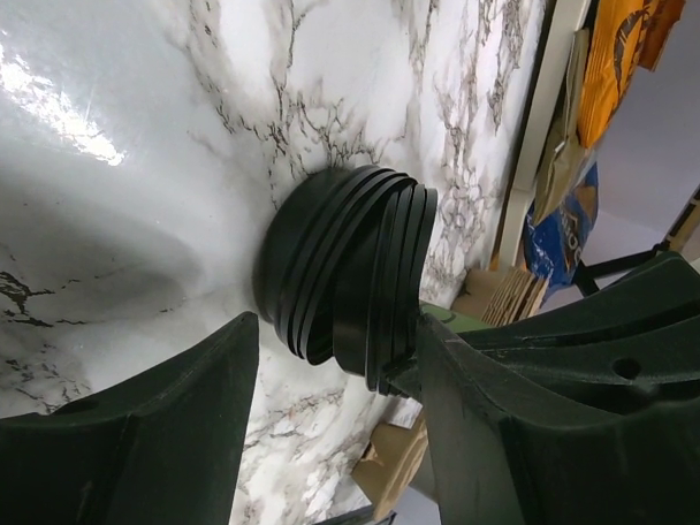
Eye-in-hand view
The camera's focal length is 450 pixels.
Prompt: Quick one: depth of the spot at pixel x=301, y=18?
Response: 147 millimeters.

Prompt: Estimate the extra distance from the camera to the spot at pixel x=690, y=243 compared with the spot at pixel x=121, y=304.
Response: 516 millimeters.

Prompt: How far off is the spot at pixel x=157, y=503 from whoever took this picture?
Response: 74 millimeters.

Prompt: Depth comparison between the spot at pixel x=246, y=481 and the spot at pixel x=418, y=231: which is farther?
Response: The spot at pixel x=246, y=481.

